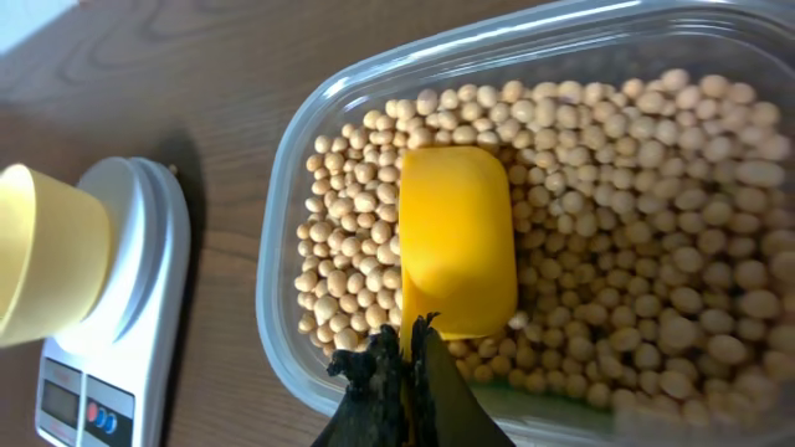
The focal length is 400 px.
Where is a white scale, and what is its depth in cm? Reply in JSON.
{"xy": [106, 359], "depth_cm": 27.5}
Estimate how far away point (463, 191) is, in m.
0.113
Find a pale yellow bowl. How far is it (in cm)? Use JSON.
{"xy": [56, 247], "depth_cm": 23.3}
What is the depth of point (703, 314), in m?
0.096
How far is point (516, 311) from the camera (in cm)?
11.7
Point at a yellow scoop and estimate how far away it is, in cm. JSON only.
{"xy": [456, 229], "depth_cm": 10.9}
